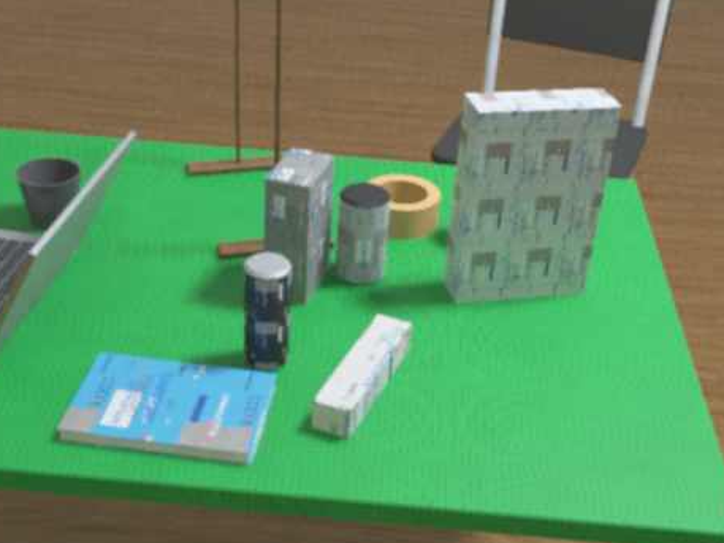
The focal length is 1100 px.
[request] What distance separates the can located at <266, 311> from the camera? Round it.
[reply] around 1.2 m
[request] What distance separates the box located at <528, 192> from the camera? Round it.
[reply] around 1.4 m
[request] What distance separates the spot at <176, 488> from the camera? Round it.
[reply] around 1.1 m
[request] What distance separates the spot at <227, 372> from the camera? Round it.
[reply] around 1.2 m
